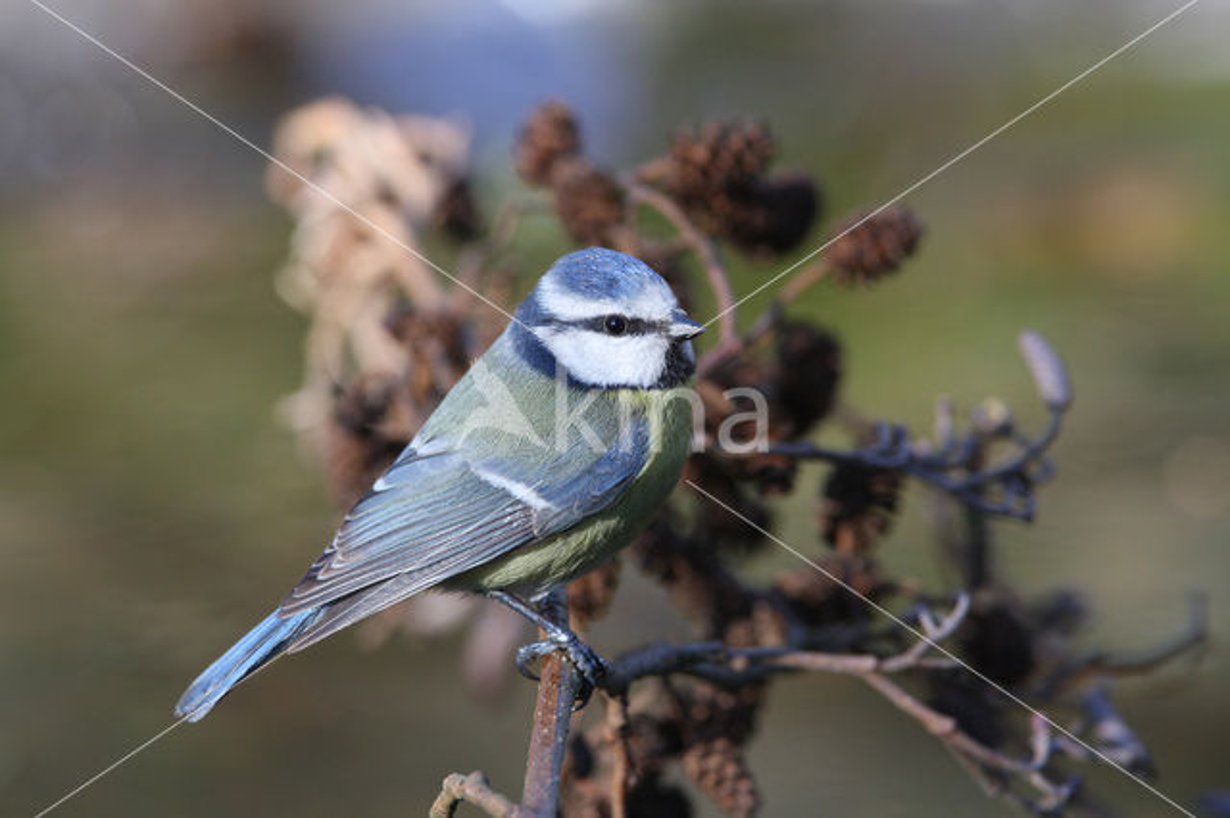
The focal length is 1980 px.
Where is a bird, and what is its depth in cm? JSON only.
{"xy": [510, 471], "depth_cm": 32.0}
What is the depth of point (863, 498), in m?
0.326
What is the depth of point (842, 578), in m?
0.326
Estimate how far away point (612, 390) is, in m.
0.328
